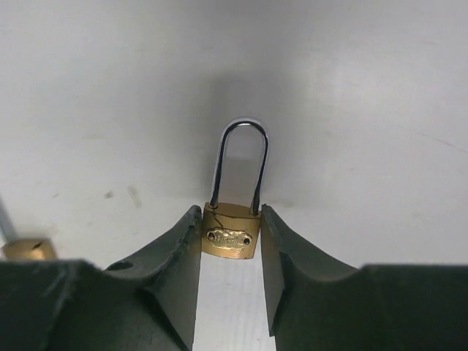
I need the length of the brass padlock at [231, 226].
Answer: I'd put the brass padlock at [231, 226] at 7cm.
